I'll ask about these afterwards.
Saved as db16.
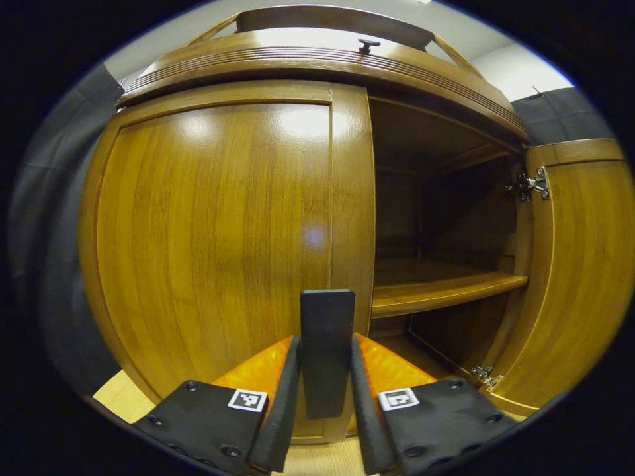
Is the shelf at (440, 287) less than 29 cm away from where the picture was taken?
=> yes
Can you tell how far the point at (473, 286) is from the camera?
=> Around 20.0 cm.
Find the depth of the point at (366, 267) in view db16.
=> About 15.3 cm.
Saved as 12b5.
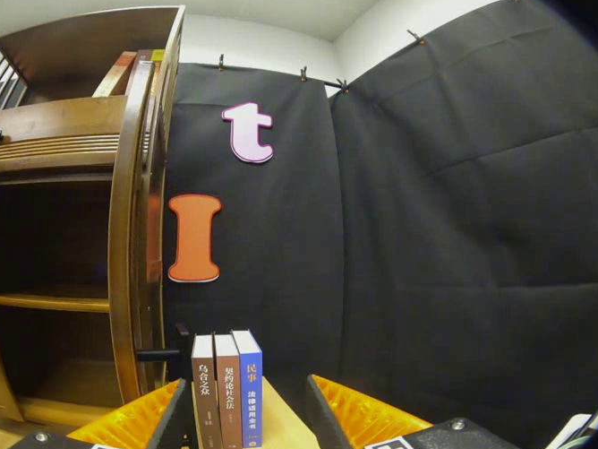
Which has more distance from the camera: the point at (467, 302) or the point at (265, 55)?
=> I'd go with the point at (265, 55).
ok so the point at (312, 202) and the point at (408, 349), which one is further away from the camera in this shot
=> Looks like the point at (312, 202).
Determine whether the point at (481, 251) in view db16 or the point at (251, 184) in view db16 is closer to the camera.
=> That's the point at (251, 184) in view db16.
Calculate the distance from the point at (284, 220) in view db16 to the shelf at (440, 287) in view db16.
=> About 19.7 cm, straight-line.
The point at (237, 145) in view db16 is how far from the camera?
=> Estimated at 13.2 cm.
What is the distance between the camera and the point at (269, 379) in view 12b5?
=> That's 87.8 cm.
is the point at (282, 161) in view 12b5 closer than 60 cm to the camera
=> no
